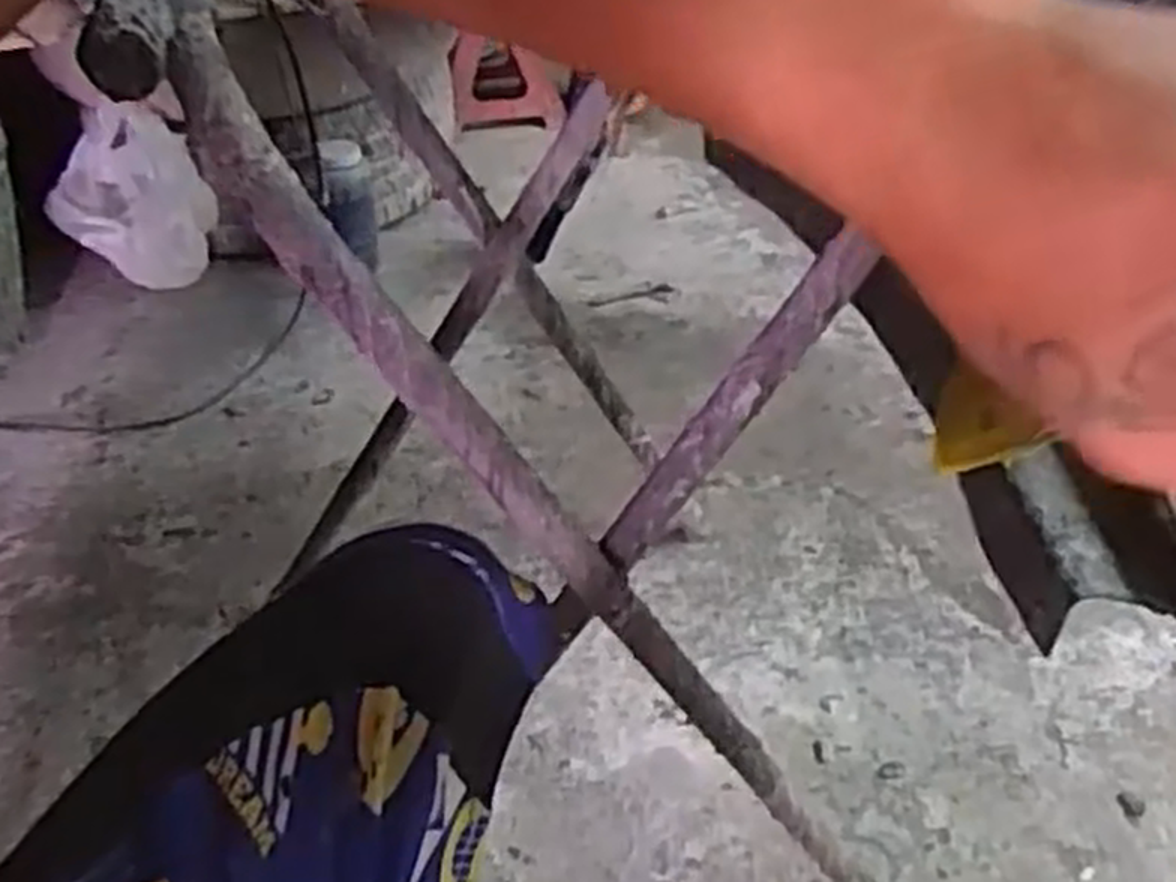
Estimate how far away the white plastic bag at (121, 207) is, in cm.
173.5
